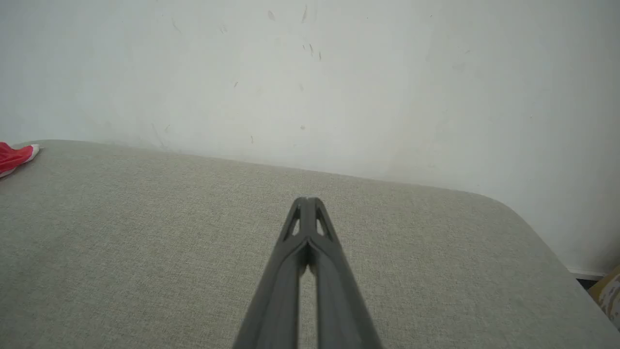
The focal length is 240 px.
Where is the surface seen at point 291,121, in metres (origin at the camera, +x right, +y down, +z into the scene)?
(-0.038, -0.115, 0.537)

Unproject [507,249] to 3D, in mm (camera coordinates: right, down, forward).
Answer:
(276, 107, 321)

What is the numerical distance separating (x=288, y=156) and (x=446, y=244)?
390 millimetres

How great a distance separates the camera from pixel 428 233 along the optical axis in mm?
333

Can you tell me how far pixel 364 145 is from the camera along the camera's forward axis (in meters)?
0.544

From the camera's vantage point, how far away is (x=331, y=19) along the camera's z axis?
1.354 ft

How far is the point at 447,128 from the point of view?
19.35 inches

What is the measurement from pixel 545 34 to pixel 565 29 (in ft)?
0.107

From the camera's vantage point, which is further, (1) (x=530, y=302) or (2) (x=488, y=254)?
(2) (x=488, y=254)

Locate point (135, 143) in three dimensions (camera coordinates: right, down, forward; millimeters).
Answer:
(-477, -79, 649)

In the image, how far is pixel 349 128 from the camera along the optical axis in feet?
1.723

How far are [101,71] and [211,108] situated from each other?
0.270 m

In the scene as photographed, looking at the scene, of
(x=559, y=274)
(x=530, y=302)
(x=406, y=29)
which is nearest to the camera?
(x=530, y=302)

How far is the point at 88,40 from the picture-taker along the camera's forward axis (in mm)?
494

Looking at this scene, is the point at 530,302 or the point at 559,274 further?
the point at 559,274

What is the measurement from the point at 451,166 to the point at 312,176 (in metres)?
0.334

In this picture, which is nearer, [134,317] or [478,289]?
[134,317]

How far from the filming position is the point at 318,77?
0.472 meters

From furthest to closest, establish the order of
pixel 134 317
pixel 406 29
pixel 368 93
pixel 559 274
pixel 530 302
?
pixel 368 93
pixel 406 29
pixel 559 274
pixel 530 302
pixel 134 317

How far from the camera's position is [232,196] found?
0.361 m

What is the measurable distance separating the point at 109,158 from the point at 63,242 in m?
0.207

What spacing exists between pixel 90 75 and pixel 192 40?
11.73 inches

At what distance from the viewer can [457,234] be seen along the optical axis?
33.8 cm
